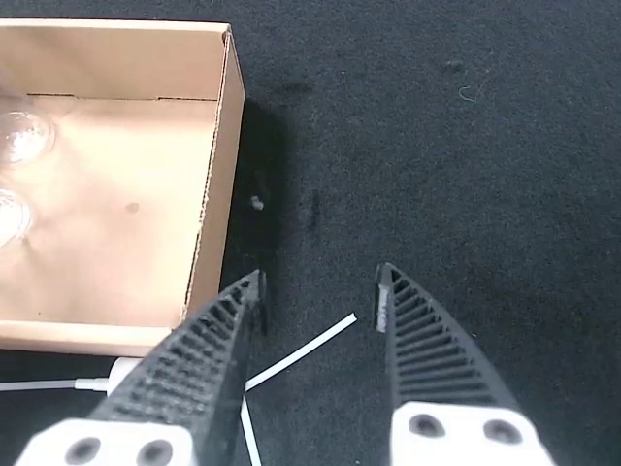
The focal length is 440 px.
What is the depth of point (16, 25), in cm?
21.1
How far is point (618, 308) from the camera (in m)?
0.20
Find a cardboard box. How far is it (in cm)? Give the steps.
Pixel: (119, 256)
Endpoints: (121, 21), (121, 354)
Size in the image = 354 - 21 = 333 px
True size: about 15.1 cm
Depth = focal length * true size / size in the image = 440 * 15.1 / 333 = 20.0 cm
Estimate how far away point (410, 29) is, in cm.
26.5
